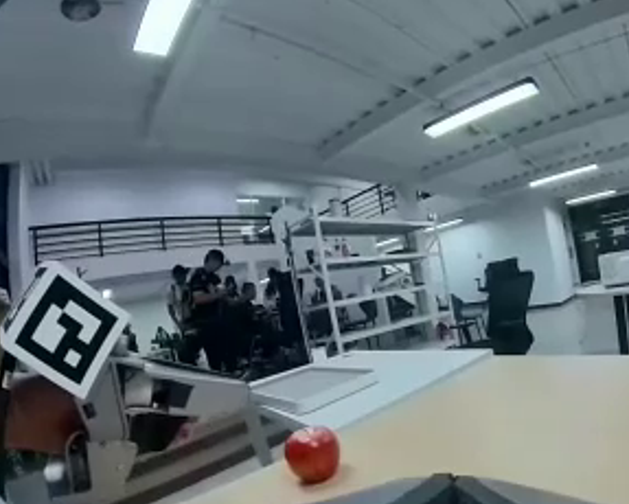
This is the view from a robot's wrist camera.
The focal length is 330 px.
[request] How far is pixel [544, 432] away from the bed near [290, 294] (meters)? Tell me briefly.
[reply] This photo doesn't show any bed.
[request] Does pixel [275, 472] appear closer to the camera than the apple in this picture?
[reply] no
